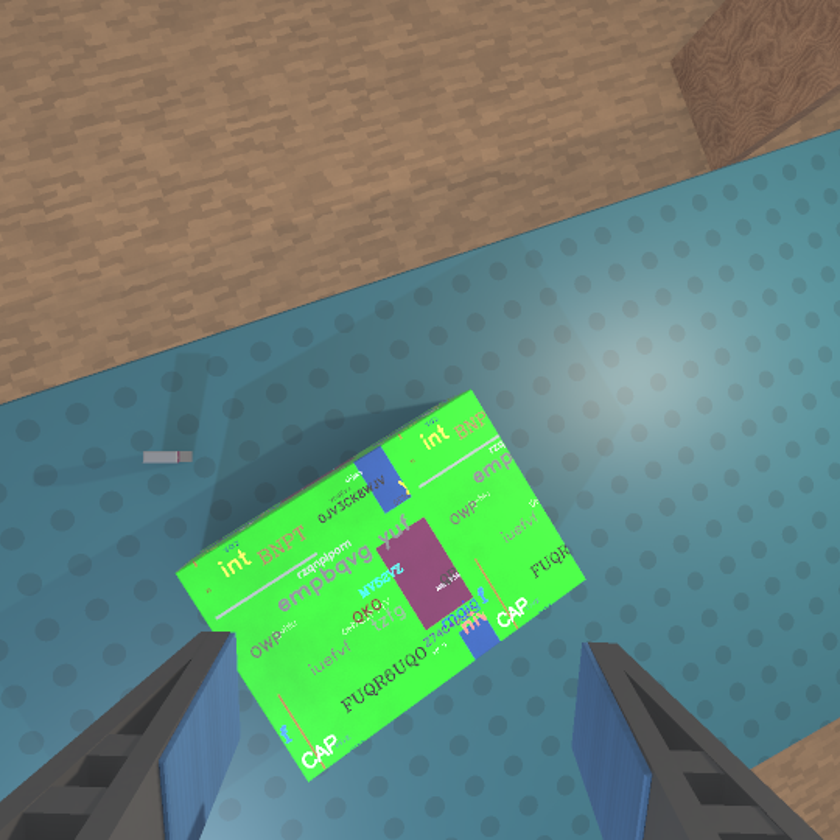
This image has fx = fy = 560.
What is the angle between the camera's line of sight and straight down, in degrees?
11
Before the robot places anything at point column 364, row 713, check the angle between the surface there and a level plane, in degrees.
0
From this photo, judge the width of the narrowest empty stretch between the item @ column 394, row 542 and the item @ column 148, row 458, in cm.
6.4
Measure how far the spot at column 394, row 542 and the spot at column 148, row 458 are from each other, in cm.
18.2
